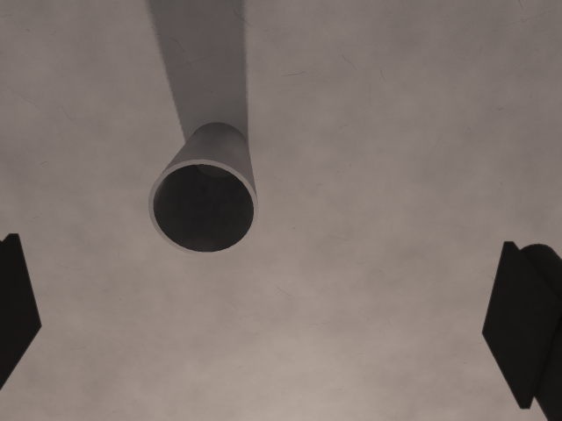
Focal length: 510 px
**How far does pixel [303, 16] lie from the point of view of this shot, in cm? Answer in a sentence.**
Relative to the camera, pixel [303, 16] sits at a depth of 35 cm.

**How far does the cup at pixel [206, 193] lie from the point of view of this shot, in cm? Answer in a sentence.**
Relative to the camera, the cup at pixel [206, 193] sits at a depth of 38 cm.

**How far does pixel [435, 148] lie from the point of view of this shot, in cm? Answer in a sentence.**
Relative to the camera, pixel [435, 148] sits at a depth of 40 cm.

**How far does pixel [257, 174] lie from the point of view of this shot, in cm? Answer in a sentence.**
Relative to the camera, pixel [257, 174] sits at a depth of 40 cm.

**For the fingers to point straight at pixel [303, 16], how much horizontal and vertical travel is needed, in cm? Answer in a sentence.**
To line the gripper up with pixel [303, 16], it should move 2 cm right and 2 cm up.

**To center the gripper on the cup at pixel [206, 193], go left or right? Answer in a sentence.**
The cup at pixel [206, 193] lies to the gripper's left.

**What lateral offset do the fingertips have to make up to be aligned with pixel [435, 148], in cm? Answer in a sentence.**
In the left-right direction, pixel [435, 148] is displaced from the claw by 12 cm right.

